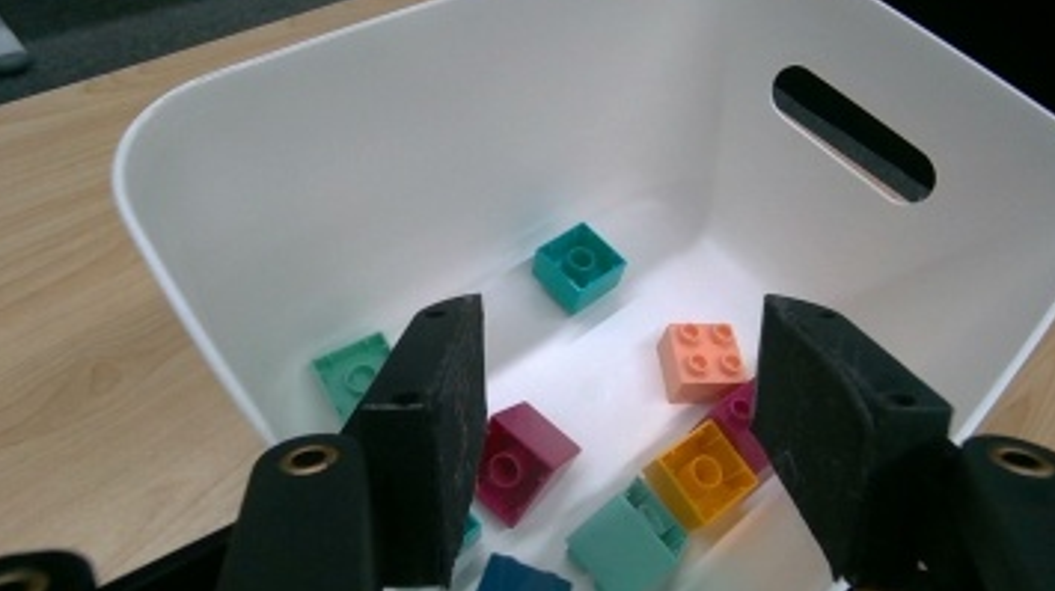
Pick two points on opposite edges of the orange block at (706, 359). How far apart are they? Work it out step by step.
True size: about 3.3 cm
Endpoints: (664, 368), (737, 353)
Size in the image = sqrt((737 - 664)^2 + (368 - 353)^2) = 75 px
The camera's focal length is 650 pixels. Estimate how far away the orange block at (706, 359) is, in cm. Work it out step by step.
Depth = focal length * true size / size in the image = 650 * 3.3 / 75 = 28.6 cm
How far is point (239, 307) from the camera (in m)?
0.206
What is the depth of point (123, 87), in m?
0.349
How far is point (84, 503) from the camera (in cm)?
23.4
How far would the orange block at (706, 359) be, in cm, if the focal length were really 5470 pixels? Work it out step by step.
Depth = focal length * true size / size in the image = 5470 * 3.3 / 75 = 240.7 cm
